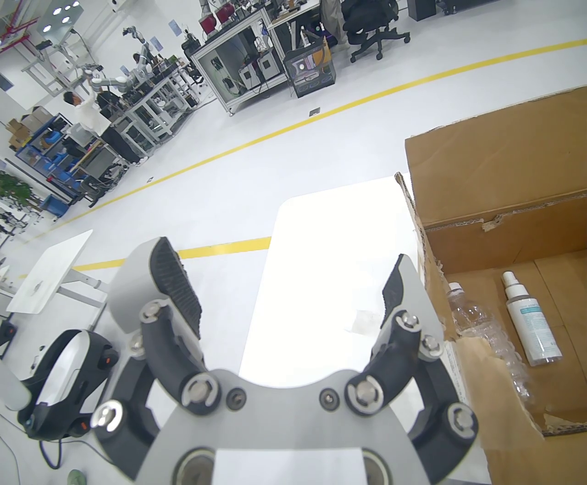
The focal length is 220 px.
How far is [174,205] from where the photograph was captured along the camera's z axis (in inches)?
98.05

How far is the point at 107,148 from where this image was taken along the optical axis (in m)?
4.207

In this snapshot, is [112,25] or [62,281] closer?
[62,281]

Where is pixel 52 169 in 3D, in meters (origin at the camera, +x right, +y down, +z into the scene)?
(-5.161, -1.640, 4.453)

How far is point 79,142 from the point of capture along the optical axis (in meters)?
4.078

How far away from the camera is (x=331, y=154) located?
1721 mm

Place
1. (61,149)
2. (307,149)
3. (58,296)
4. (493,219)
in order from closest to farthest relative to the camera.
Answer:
(493,219)
(307,149)
(58,296)
(61,149)

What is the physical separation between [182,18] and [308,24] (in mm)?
4116

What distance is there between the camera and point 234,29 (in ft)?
8.014

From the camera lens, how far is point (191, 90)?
4.715m

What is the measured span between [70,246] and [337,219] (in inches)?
73.08

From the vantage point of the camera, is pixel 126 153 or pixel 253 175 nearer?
pixel 253 175

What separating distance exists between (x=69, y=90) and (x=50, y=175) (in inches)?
79.94

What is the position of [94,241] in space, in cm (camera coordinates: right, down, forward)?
(-278.7, -4.0, 306.4)

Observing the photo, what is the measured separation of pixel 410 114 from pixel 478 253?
5.559 ft

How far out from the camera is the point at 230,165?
2378 mm

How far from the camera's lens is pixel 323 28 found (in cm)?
273.4

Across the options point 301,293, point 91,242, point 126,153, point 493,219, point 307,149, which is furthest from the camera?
point 126,153

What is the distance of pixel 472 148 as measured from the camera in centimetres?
24.5

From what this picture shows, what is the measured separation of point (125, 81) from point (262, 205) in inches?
163.42

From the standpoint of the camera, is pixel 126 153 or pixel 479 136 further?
pixel 126 153

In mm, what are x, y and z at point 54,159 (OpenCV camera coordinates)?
(-5326, -1937, 4624)

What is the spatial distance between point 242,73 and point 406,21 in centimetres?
218.2
